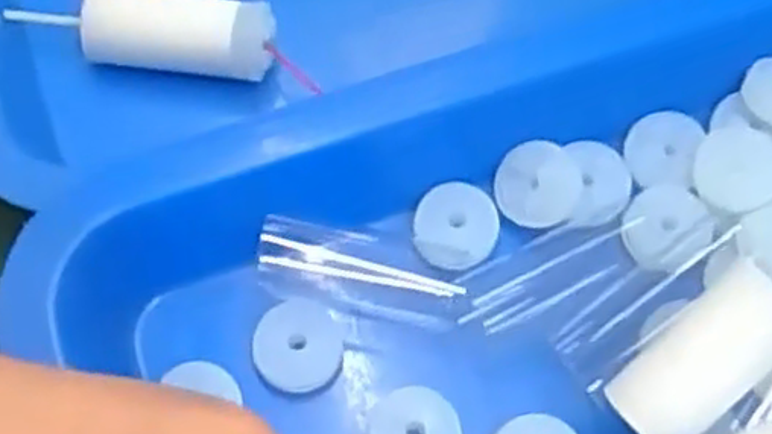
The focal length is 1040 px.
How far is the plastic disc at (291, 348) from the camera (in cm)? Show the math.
Edge pixels: (297, 298), (297, 398)
Real size ~ 2.3 cm
Size in the image = 398 - 298 = 100 px
Distance = focal length * real size / size in the image = 1040 * 2.3 / 100 = 23.9 cm
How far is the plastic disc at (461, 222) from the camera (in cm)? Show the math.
Edge pixels: (455, 181), (455, 273)
Real size ~ 2.3 cm
Size in the image = 273 - 181 = 92 px
Distance = focal length * real size / size in the image = 1040 * 2.3 / 92 = 26.0 cm
